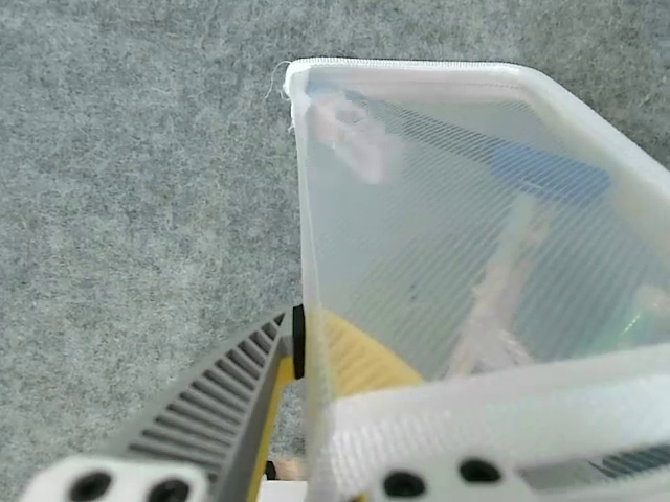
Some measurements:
Check whether the distance from the camera to the white eraser at (352,131) is below 40 centimetres. (Y/N) Answer: Y
Range to the pale wooden stick at (498,288)? Answer: 16 centimetres
What distance separates the blue pen at (550,173) from the camera? Answer: 17 centimetres
Checking: how far is the translucent pouch at (439,241) from my camera right now? Answer: 17 centimetres
Depth reading at the surface at (173,68)? Answer: 18 centimetres
From the camera's point of view, which is nearer: the surface at (408,251) or the surface at (623,54)? Answer: The surface at (408,251)
What distance is the surface at (156,454) from the camera at? Answer: 7 centimetres
